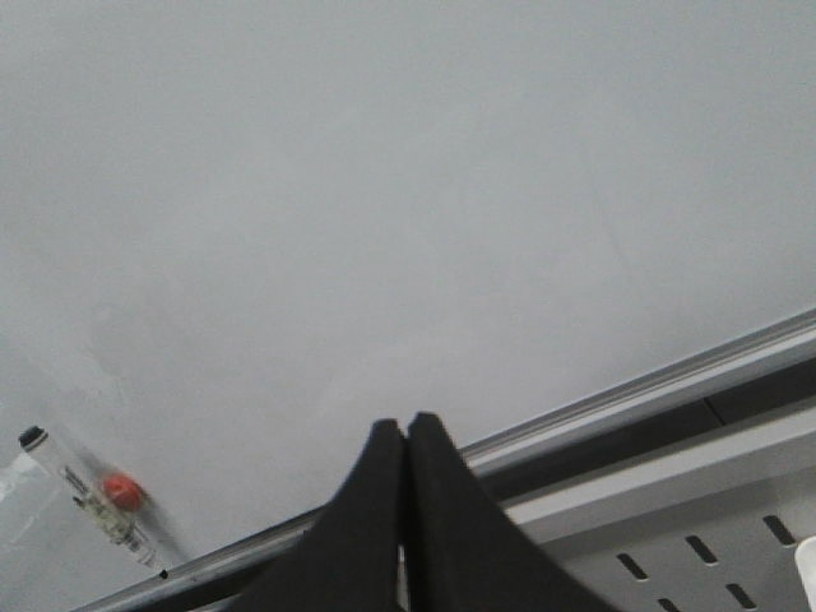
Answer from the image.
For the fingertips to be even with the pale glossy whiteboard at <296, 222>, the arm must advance 7 inches.
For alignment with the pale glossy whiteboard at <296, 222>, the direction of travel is left.
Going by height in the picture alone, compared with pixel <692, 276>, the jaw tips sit lower.
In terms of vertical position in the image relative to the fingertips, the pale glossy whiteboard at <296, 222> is further up.
